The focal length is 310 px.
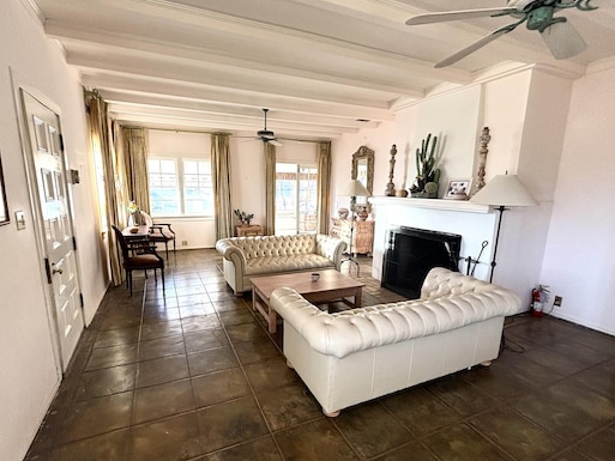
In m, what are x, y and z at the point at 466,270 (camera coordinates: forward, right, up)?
(4.03, 2.03, -0.53)

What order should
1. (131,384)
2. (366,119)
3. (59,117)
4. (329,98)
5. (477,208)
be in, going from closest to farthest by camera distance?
(131,384)
(59,117)
(477,208)
(329,98)
(366,119)

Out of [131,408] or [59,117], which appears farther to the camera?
[59,117]

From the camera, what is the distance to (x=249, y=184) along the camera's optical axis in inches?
323

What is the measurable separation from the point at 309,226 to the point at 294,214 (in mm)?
597

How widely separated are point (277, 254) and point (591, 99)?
4.36 m

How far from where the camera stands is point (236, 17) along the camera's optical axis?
266 cm

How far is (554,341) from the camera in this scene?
335 cm

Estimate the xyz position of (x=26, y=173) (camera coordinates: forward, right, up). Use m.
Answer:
(2.16, -1.97, 0.39)

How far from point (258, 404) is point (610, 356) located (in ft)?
11.3

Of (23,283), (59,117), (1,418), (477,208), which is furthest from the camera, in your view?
(477,208)

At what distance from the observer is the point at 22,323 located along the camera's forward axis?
1.88m

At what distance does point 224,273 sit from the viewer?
4.96 m

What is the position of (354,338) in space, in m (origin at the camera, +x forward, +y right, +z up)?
(1.96, 0.29, -0.70)

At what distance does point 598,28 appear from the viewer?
2.89 m

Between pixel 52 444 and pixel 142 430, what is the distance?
1.68 feet

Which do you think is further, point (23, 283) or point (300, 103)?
point (300, 103)

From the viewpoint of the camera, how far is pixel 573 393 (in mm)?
2502

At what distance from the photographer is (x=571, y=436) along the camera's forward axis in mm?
2044

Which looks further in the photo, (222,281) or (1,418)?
(222,281)

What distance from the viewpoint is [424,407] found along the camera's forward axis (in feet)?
7.46

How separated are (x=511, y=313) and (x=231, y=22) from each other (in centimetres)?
336

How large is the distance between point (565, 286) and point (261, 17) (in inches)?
176
